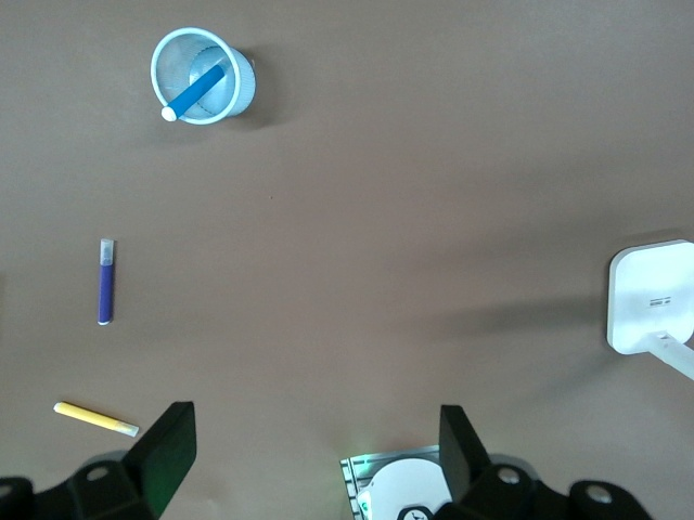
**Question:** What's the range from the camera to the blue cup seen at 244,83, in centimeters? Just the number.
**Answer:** 46.4

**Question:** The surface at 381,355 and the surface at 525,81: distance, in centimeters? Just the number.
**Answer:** 42.6

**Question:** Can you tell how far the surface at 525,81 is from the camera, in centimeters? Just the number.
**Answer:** 51.3

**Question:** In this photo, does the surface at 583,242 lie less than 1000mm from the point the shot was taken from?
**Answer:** yes

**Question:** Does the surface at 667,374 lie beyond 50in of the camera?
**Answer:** no

